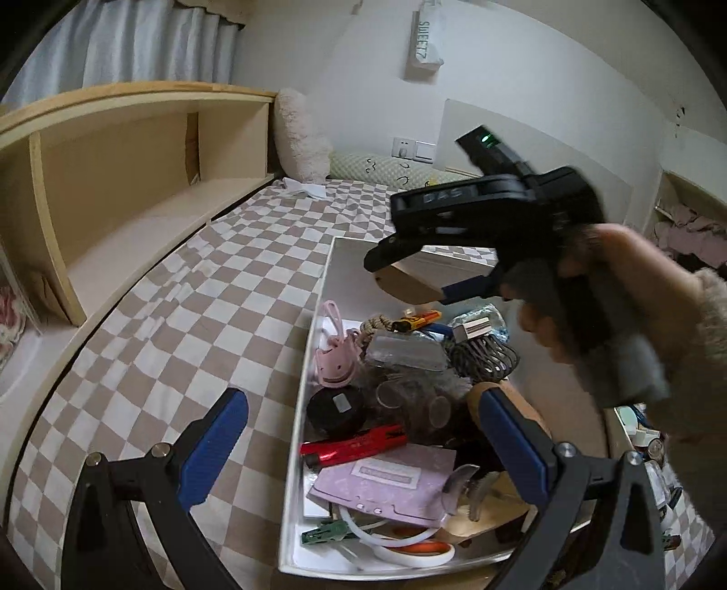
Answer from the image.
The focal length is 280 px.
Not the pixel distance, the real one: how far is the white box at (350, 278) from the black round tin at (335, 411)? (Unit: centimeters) 17.4 centimeters
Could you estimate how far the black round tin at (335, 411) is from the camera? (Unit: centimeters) 21.4 centimeters
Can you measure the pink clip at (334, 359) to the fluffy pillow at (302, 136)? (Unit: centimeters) 72.1 centimeters
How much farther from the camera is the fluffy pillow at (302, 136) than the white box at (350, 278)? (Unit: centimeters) 34.9 centimeters
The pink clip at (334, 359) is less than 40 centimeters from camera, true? yep
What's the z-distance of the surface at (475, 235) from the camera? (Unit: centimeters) 14.5 centimeters
